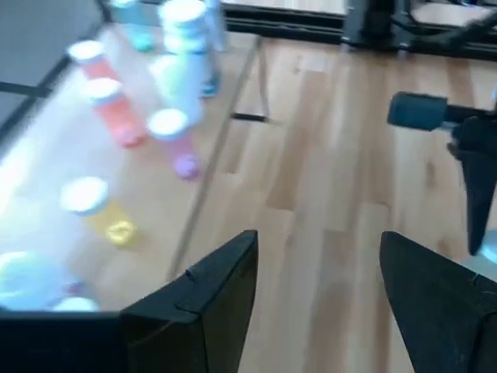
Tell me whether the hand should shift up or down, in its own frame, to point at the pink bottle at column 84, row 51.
up
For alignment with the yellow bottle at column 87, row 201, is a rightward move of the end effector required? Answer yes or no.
no
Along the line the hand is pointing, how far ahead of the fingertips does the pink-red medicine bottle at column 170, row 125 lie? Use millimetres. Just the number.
155
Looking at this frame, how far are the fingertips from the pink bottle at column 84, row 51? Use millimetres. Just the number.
315
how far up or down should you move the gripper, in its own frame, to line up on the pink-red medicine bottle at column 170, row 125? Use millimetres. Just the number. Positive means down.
-15
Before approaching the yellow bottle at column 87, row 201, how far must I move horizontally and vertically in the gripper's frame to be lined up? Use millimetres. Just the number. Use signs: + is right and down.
(-145, 25)
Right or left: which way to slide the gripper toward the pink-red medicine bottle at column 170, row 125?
left
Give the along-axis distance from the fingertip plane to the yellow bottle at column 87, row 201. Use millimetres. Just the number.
102
